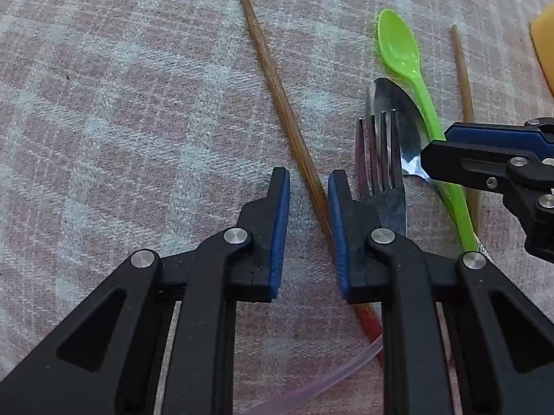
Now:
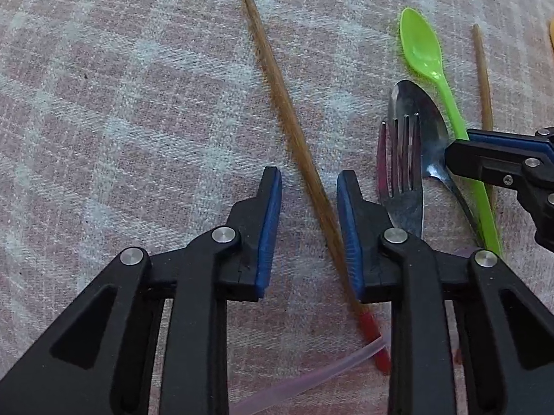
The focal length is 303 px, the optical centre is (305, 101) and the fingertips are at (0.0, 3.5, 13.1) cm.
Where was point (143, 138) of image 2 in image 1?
[122, 138]
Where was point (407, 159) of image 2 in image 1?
[386, 158]
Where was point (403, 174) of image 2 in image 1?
[383, 172]
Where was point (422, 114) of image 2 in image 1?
[401, 112]
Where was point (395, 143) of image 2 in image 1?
[374, 141]
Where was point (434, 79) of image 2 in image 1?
[412, 78]
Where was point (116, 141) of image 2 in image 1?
[96, 140]
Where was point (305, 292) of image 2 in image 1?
[286, 294]
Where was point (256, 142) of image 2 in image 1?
[232, 141]
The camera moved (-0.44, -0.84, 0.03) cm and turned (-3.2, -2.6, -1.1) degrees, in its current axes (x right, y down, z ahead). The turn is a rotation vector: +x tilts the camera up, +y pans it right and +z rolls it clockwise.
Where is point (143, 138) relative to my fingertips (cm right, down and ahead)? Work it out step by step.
In image 1: (122, 138)
Lens distortion: noticeable, but triangulation still works here
With the camera's turn undone = (122, 138) rotated by (3.2, 2.6, 1.1) degrees = (141, 117)
Disparity in y = 117 - 138 = -21 px
Pixels from centre = 117 - 101 = 16 px
Depth = (focal length * move down - pixels from centre * move ahead) / disparity = (303 * (-0.84) - 16 * 0.03) / (-21) = (-254.52 - 0.48) / (-21) = -255 / (-21) = 12.1 cm
Right of the camera: about -7.2 cm
Down from the camera: about 1.7 cm
From the fingertips = (right, down, depth) - fingertips = (-7.2, 1.7, 12.1) - (0.0, 3.5, 13.1) = (-7.2, -1.8, -1.0) cm
Would closing now pinch that exact spot? no
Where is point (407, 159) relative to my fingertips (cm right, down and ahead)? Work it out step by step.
In image 1: (386, 158)
Lens distortion: too large to triangulate
Depth: about 13.3 cm
Right of the camera: about 4.7 cm
Down from the camera: about 2.7 cm
From the fingertips = (right, down, depth) - fingertips = (4.7, 2.7, 13.3) - (0.0, 3.5, 13.1) = (4.7, -0.8, 0.2) cm
Would closing now pinch that exact spot? maybe
